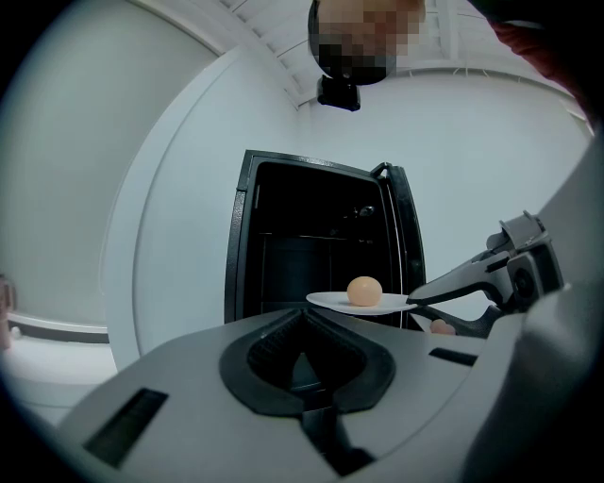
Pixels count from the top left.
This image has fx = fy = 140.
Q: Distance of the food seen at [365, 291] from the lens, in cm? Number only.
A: 17.5
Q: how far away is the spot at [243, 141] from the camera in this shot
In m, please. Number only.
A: 0.662
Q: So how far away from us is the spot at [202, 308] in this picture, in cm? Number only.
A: 46.1
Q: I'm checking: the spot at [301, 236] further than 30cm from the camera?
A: yes
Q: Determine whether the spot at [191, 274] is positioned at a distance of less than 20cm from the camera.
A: no
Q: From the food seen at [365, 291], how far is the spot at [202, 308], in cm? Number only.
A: 59.5
